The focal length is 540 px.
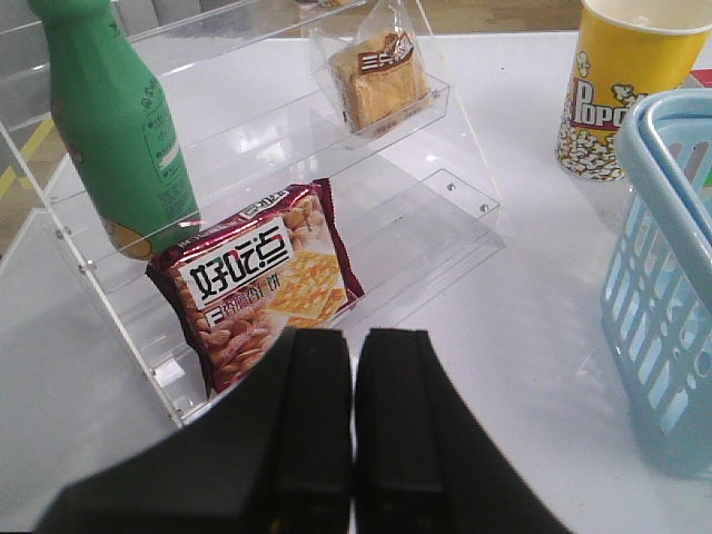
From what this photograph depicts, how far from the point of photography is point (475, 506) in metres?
0.067

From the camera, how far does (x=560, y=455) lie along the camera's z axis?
0.392 metres

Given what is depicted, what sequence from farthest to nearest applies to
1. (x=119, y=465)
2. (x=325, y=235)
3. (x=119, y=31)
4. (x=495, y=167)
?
1. (x=495, y=167)
2. (x=325, y=235)
3. (x=119, y=31)
4. (x=119, y=465)

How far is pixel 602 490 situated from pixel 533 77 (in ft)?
1.836

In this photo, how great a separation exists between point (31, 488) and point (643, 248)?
454mm

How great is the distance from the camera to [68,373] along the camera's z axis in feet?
1.467

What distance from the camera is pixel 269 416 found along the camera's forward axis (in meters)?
0.081

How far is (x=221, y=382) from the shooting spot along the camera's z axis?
1.323ft

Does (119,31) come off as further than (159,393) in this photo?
No

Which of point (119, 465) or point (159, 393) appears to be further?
point (159, 393)

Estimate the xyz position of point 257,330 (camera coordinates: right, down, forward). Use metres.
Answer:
(-0.074, 0.066, 0.405)

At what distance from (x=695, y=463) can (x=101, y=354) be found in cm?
44.8

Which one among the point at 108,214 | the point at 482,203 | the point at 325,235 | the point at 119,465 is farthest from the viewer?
the point at 482,203

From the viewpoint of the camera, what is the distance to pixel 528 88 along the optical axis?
74.3 cm

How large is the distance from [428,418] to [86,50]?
294 mm

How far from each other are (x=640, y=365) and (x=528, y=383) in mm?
80

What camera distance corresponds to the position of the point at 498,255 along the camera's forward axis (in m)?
0.528

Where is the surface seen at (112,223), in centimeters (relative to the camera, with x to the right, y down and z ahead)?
(-16.3, -1.3, 36.8)

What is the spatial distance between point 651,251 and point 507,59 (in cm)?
51.3

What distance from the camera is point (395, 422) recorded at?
0.271 ft

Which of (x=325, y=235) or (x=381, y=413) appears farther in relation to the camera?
(x=325, y=235)

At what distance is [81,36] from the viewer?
0.954ft

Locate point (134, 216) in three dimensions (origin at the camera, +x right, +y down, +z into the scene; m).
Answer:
(-0.147, -0.017, 0.362)
